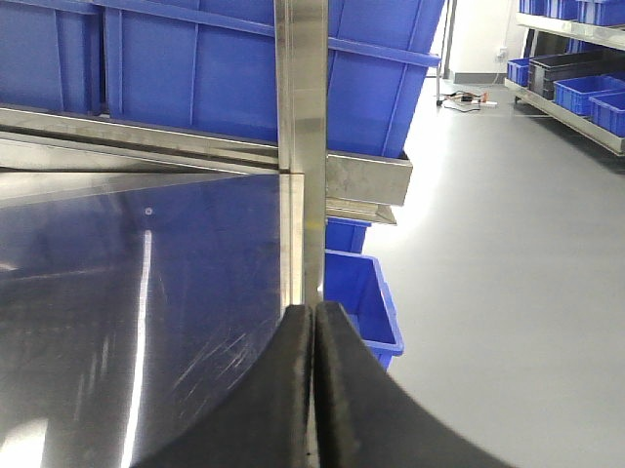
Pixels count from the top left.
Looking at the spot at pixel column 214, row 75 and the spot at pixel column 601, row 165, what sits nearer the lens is the spot at pixel column 214, row 75.
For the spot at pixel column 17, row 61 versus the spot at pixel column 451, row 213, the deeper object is the spot at pixel column 451, row 213.
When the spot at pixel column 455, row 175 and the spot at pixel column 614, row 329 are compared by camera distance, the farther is the spot at pixel column 455, row 175.
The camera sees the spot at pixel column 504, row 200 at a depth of 2.46m.
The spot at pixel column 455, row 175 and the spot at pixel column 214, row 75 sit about 2.30m from each other.
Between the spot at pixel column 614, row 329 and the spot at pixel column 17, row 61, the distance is 1.72m.
